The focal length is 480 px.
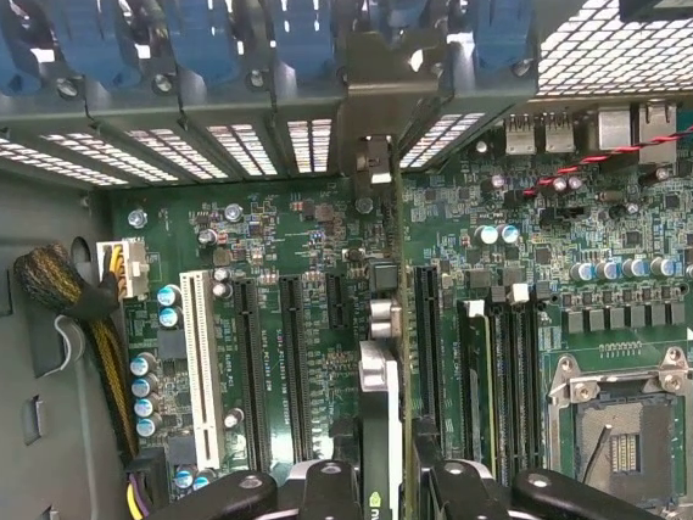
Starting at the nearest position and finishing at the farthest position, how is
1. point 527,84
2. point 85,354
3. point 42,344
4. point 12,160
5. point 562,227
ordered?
point 527,84, point 12,160, point 42,344, point 85,354, point 562,227

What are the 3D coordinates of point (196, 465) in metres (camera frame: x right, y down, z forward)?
(-0.068, 0.094, 0.216)

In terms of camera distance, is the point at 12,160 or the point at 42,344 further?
the point at 42,344

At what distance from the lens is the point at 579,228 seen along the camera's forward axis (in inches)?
8.97

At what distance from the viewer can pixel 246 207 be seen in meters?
0.22

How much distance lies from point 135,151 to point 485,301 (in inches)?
5.85

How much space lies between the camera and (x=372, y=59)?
0.11m

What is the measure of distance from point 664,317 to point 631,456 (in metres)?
0.07

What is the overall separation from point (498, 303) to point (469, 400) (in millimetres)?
49

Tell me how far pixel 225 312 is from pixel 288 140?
10.2 centimetres

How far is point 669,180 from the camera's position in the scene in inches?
9.07

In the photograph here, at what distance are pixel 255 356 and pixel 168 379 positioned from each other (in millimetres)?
40

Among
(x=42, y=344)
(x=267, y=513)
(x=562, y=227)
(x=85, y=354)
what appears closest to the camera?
(x=267, y=513)

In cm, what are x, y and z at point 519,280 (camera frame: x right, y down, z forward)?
(8.2, 1.0, 22.4)

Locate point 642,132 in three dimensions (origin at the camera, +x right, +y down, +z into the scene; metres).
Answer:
(0.125, -0.054, 0.199)

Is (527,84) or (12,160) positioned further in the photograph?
(12,160)

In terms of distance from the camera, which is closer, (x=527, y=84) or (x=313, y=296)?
(x=527, y=84)

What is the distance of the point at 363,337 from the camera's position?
22.3 centimetres

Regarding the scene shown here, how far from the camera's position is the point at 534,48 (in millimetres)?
112

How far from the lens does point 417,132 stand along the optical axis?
0.485ft

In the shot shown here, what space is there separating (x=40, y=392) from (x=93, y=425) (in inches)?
1.51

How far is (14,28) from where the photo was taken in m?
0.10

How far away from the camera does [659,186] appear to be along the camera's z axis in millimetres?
230
